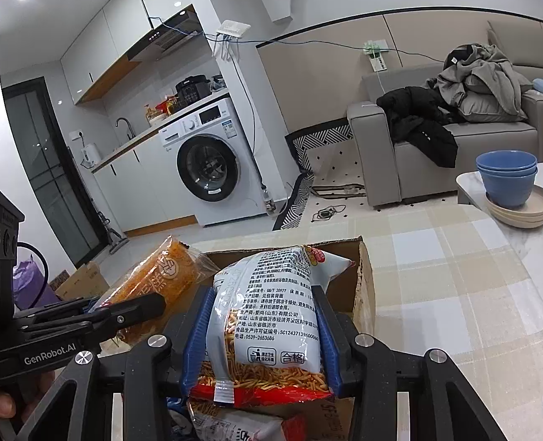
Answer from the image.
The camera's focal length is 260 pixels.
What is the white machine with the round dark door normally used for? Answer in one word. Laundry
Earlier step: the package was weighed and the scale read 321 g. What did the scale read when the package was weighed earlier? 321 g
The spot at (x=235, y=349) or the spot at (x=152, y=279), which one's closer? the spot at (x=235, y=349)
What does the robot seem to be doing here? It seems to be moving a packaged item into or out of a cardboard box.
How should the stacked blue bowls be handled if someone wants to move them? Lift them together, keeping them level.
